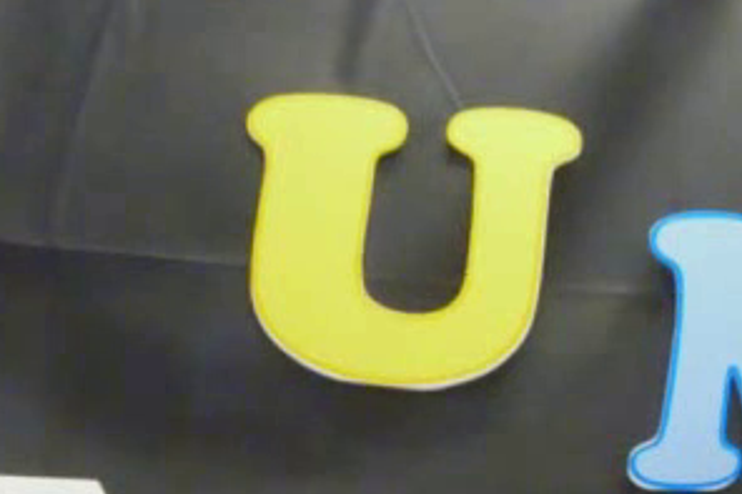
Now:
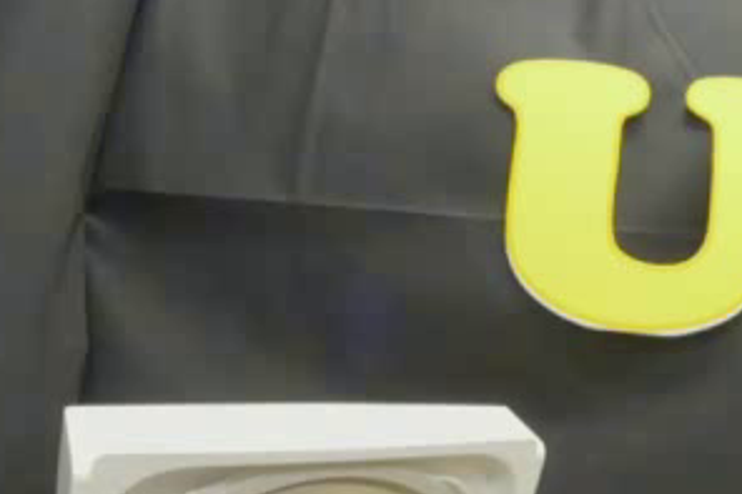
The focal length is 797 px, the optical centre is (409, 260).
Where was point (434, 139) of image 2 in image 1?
[188, 179]
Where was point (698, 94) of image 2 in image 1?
[460, 127]
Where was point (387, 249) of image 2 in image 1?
[138, 295]
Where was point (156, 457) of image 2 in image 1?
out of view
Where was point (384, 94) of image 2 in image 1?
[143, 133]
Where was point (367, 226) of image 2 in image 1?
[117, 271]
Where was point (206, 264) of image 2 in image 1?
out of view
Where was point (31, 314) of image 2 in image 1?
out of view
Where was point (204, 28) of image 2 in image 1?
out of view
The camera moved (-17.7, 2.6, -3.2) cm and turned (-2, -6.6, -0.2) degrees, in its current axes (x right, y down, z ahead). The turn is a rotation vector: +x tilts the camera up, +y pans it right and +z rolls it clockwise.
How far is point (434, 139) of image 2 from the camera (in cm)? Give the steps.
In image 1: (188, 179)
Lens distortion: too large to triangulate
Depth by eye ≈ 92.4 cm
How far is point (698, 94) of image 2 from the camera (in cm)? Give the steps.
In image 1: (460, 127)
Lens distortion: too large to triangulate
Depth by eye ≈ 85.8 cm
